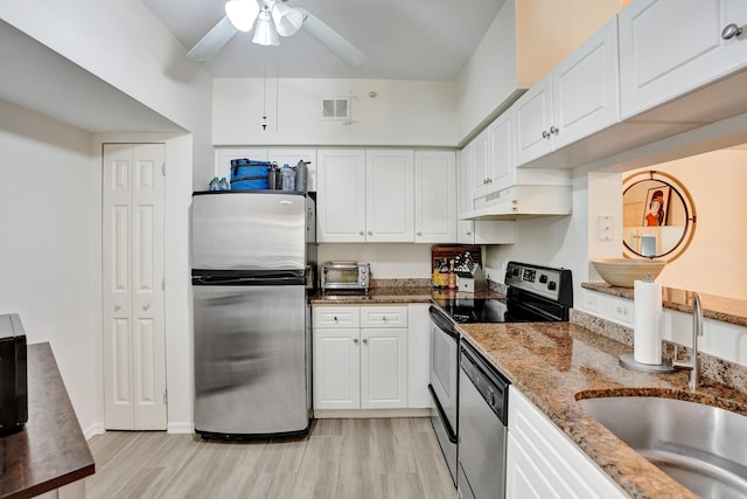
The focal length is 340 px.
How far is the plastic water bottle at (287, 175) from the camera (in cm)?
275.6
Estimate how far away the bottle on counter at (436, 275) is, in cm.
326.6
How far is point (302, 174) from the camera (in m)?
2.803
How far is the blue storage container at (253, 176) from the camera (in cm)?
261.9
